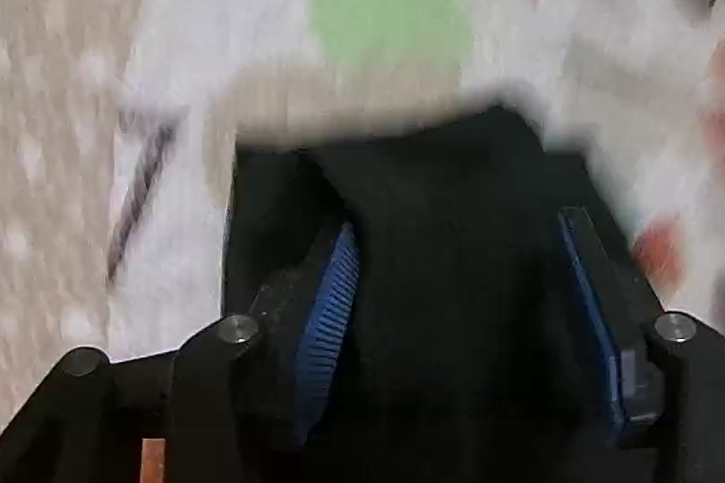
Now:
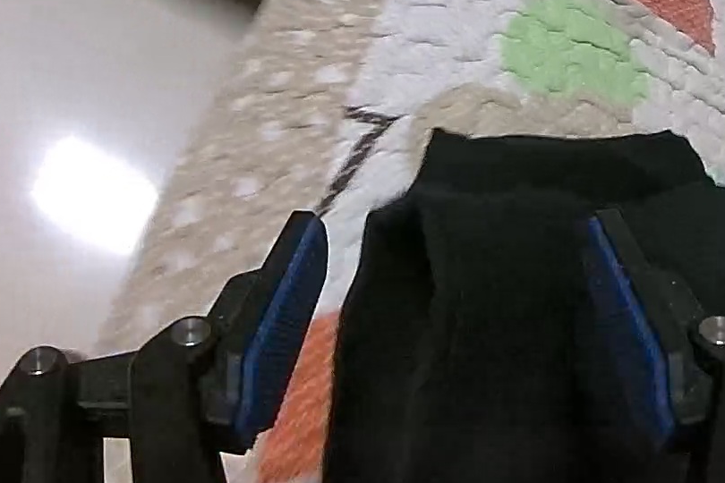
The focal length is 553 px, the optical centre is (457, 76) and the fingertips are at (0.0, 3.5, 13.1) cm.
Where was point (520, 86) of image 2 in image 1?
[331, 53]
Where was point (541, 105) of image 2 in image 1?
[357, 76]
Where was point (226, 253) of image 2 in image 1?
[12, 338]
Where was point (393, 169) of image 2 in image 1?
[191, 187]
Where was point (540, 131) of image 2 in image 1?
[361, 112]
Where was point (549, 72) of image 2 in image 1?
[362, 32]
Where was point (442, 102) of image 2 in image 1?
[241, 85]
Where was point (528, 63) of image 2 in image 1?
[338, 22]
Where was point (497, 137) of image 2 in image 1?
[313, 128]
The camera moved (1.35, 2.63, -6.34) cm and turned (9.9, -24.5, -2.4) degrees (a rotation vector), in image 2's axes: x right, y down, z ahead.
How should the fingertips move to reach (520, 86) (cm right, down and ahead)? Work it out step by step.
Same point in image 1: (331, 53)
Lens distortion: small
Without the rotation = (331, 53) rotated by (-9.9, 24.5, 2.4) degrees = (571, 150)
Shift in y = 150 − 86 = 64 px
Pixels from centre = 150 − 76 = 74 px
Depth = (focal length × move down − pixels from centre × move ahead) / shift = (553 × 2.63 − 74 × (-6.34)) / 64 = (1454.39 − (-469.16)) / 64 = 1923.55 / 64 = 30.1 cm
Right of the camera = (x − centre x) × depth / focal length = (520 − 457) × 30.1 / 553 = 3.4 cm
Down from the camera = (y − centre y) × depth / focal length = (86 − 76) × 30.1 / 553 = 0.5 cm
From the fingertips = (right, down, depth) − fingertips = (3.4, 0.5, 30.1) − (0.0, 3.5, 13.1) = (3.4, -3.0, 17.0) cm
Would the fingertips close on that exact spot? no
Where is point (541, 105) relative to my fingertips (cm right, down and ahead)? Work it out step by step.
Same point in image 1: (357, 76)
Lens distortion: small
Without the rotation = (357, 76) rotated by (-9.9, 24.5, 2.4) degrees = (596, 176)
Shift in y = 176 − 105 = 71 px
Pixels from centre = 176 − 76 = 100 px
Depth = (focal length × move down − pixels from centre × move ahead) / shift = (553 × 2.63 − 100 × (-6.34)) / 71 = (1454.39 − (-634)) / 71 = 2088.39 / 71 = 29.4 cm
Right of the camera = (x − centre x) × depth / focal length = (541 − 457) × 29.4 / 553 = 4.5 cm
Down from the camera = (y − centre y) × depth / focal length = (105 − 76) × 29.4 / 553 = 1.5 cm
From the fingertips = (right, down, depth) − fingertips = (4.5, 1.5, 29.4) − (0.0, 3.5, 13.1) = (4.5, -2.0, 16.3) cm
Would the fingertips close on that exact spot? no
